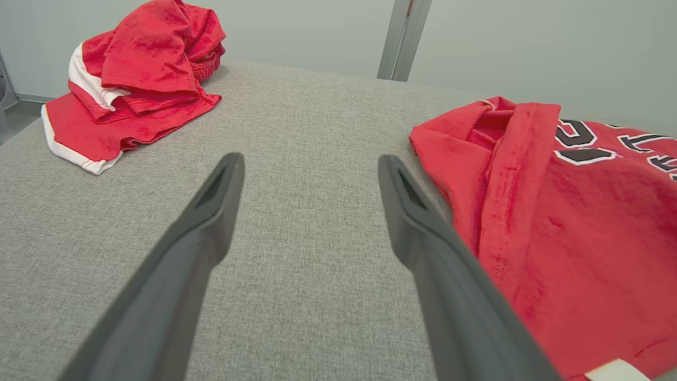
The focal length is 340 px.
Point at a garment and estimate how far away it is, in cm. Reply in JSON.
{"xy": [140, 66], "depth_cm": 34.7}
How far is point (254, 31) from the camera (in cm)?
76.5
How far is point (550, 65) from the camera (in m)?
0.74
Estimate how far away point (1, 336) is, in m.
0.16
